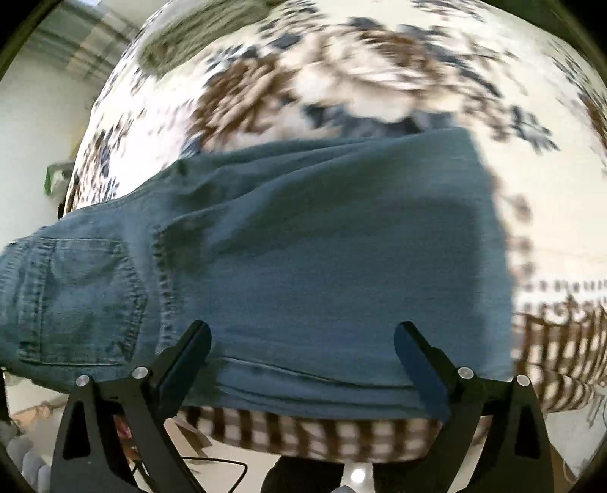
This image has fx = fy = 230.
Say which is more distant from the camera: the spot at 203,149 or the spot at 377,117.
The spot at 203,149.
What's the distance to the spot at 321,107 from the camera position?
~214 millimeters.
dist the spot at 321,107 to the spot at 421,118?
~110 millimeters.
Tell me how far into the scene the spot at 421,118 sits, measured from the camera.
~190 millimeters.
